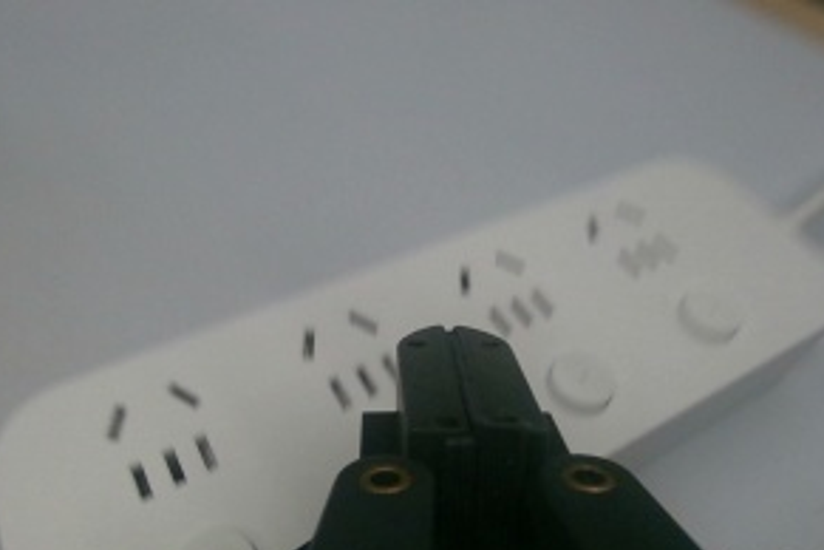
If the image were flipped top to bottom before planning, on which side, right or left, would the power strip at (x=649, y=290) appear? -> right
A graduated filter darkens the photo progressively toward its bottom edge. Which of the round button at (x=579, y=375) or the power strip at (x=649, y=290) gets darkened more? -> the round button
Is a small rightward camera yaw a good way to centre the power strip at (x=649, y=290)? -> yes
